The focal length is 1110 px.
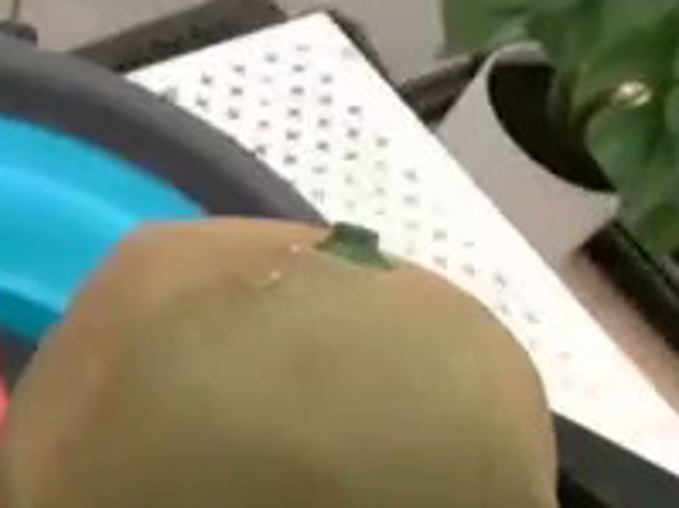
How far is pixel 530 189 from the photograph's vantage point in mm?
531

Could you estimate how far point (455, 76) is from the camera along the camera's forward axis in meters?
0.63

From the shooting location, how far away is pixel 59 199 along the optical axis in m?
0.25

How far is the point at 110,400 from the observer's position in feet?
0.25

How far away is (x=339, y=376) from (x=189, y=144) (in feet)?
0.59

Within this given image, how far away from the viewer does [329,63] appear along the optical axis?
415 millimetres

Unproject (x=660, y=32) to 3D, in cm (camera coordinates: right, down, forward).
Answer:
(11.1, -7.9, 41.9)

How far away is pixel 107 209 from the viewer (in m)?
0.26

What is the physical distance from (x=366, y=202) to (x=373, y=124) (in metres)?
0.04

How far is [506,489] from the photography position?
0.266 ft

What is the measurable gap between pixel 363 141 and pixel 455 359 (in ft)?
1.05

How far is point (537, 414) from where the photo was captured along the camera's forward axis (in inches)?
3.47

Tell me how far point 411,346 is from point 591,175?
48.9cm

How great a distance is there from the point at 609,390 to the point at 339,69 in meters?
0.15

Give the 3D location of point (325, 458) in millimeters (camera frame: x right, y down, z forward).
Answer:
(-1, 14, 76)

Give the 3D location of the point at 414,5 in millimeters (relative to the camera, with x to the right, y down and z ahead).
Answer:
(128, -464, 2115)

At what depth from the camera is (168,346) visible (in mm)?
78
